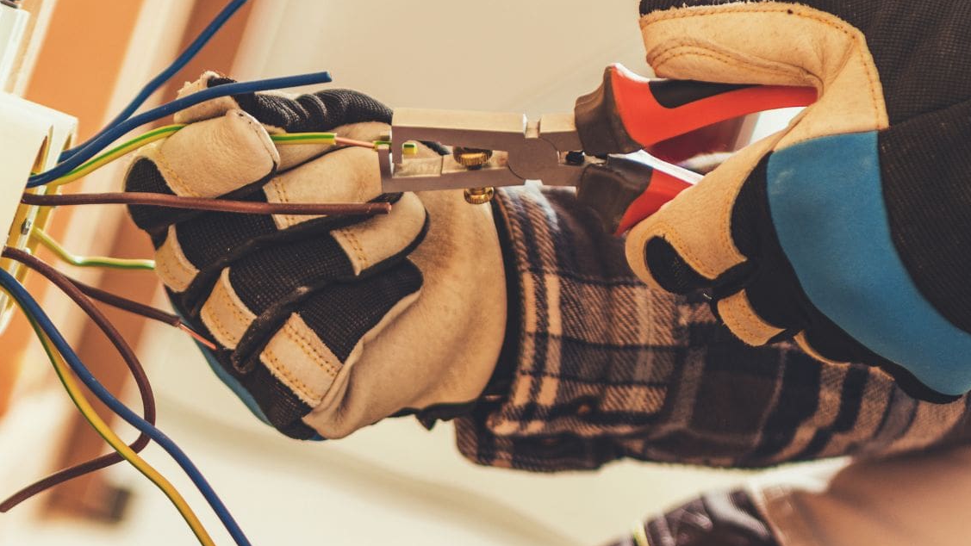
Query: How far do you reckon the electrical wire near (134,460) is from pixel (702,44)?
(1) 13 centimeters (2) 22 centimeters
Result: 2
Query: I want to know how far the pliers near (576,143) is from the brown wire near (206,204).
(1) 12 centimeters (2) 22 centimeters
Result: 1
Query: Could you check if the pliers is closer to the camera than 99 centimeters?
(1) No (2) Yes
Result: 2
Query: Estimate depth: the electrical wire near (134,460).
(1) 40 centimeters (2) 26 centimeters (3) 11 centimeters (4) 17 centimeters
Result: 1
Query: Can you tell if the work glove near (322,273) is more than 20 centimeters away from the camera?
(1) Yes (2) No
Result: 1
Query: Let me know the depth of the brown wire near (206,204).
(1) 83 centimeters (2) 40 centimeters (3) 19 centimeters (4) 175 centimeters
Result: 2
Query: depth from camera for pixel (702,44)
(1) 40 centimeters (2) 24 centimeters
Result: 1
